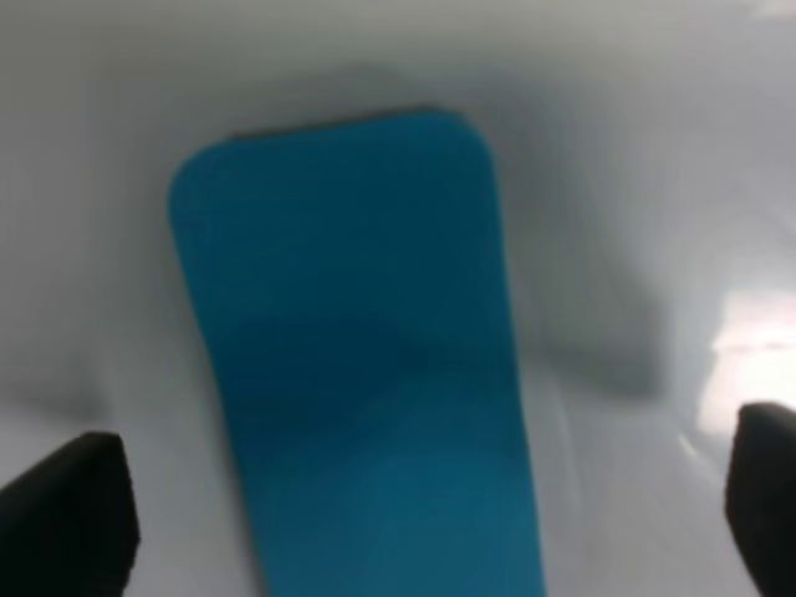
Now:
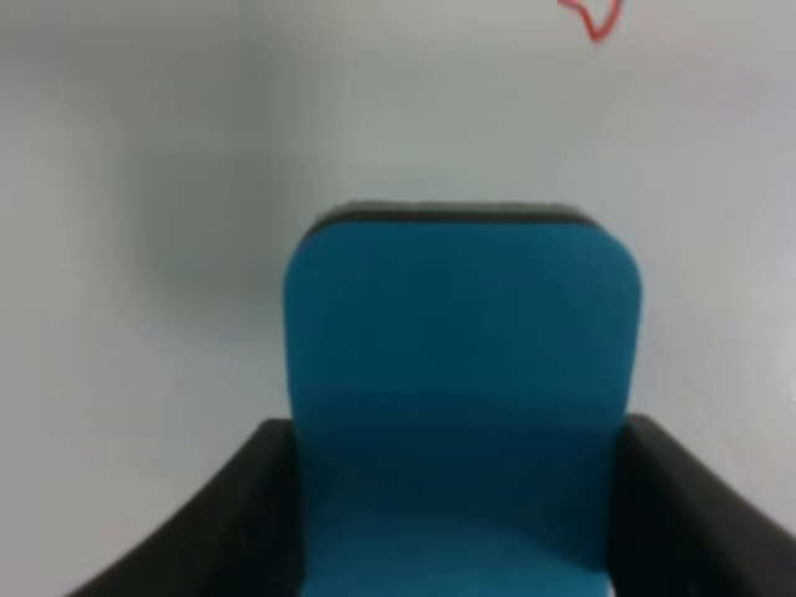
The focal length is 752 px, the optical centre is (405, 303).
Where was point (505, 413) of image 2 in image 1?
moved
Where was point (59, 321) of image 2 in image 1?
out of view
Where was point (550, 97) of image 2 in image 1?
out of view
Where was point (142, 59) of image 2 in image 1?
out of view
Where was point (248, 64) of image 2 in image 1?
out of view
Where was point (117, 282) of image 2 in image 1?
out of view
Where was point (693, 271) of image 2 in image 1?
out of view
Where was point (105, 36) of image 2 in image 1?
out of view
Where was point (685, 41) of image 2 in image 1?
out of view
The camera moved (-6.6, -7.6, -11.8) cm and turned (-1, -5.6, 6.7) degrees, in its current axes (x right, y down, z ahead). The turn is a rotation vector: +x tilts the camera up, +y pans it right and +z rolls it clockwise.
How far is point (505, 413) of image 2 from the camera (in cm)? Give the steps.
In image 1: it moved, so can't triangulate
Depth ≈ 12.0 cm
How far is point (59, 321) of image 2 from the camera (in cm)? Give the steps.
In image 1: out of view, so can't triangulate
Depth ≈ 24.9 cm
